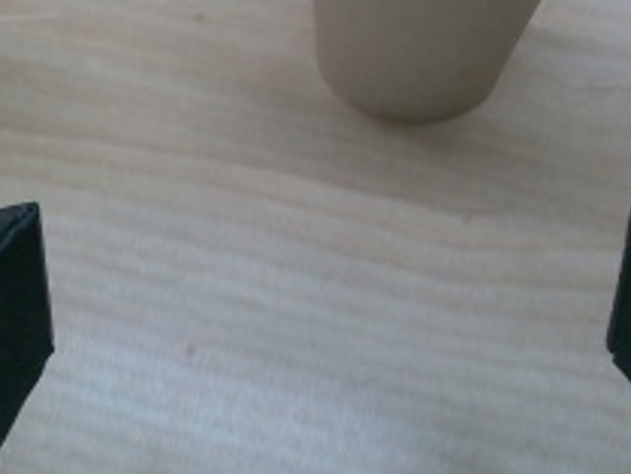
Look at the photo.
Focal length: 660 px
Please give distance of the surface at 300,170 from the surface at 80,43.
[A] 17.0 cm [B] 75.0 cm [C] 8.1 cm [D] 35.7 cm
C
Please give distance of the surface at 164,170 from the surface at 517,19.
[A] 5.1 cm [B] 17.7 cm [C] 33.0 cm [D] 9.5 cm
D
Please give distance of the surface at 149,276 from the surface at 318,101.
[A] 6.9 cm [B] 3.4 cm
A
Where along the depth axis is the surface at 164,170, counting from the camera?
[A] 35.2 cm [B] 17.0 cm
B
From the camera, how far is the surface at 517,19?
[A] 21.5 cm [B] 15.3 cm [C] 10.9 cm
B
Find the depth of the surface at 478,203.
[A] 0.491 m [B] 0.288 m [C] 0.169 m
C
